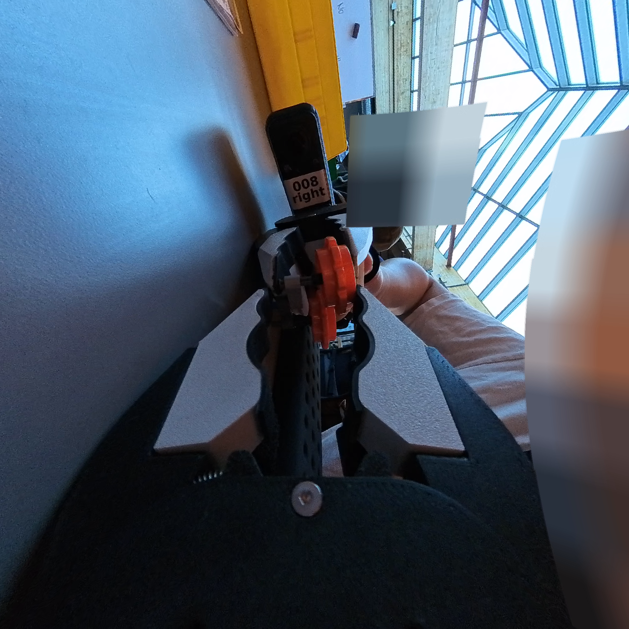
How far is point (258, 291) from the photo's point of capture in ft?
0.415

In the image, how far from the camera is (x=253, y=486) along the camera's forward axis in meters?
0.052

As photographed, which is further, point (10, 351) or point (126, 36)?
point (126, 36)

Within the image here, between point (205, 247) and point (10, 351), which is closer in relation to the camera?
point (10, 351)

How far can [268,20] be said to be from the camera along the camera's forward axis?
33.6cm

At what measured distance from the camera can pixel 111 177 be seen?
0.271ft

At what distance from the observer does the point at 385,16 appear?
497.8cm

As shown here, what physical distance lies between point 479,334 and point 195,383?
450 millimetres

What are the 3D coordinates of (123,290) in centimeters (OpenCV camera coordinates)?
(-5.8, -0.7, 8.1)

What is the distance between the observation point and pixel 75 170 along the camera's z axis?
2.80 inches

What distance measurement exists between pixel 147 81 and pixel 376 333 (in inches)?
5.42

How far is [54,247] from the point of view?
0.206 ft

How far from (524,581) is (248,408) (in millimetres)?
61

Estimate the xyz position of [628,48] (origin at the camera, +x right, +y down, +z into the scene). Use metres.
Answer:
(4.590, -3.886, 3.858)

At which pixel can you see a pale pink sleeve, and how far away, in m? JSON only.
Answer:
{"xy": [476, 357], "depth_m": 0.396}

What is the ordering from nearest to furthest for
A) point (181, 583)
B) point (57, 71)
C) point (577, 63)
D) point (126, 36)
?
1. point (181, 583)
2. point (57, 71)
3. point (126, 36)
4. point (577, 63)

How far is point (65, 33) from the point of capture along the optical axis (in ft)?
0.242

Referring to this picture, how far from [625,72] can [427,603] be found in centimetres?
721.3

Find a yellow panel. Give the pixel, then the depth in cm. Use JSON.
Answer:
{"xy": [299, 51], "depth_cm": 35.0}

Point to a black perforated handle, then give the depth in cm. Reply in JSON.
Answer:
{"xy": [303, 391], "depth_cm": 21.2}
